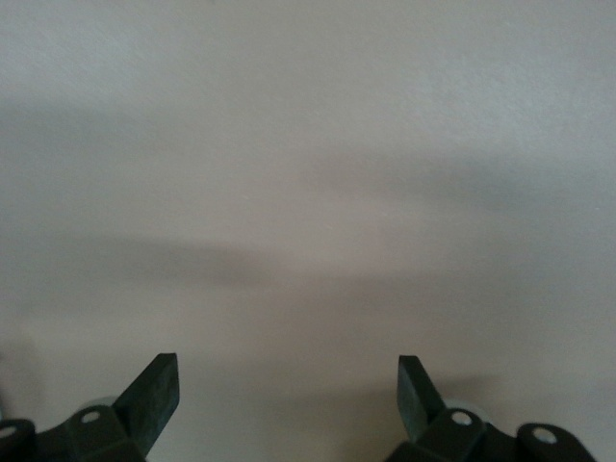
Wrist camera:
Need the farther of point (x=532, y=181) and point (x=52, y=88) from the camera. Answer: point (x=532, y=181)
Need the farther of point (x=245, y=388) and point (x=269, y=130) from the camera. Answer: point (x=245, y=388)
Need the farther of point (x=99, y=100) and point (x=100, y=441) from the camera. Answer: point (x=99, y=100)
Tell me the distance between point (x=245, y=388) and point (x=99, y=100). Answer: 23.8 centimeters
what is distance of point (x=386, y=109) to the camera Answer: 24.6 centimeters
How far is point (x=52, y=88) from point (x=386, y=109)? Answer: 21.2 centimeters
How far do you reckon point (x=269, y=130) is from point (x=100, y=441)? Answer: 19.7 centimeters
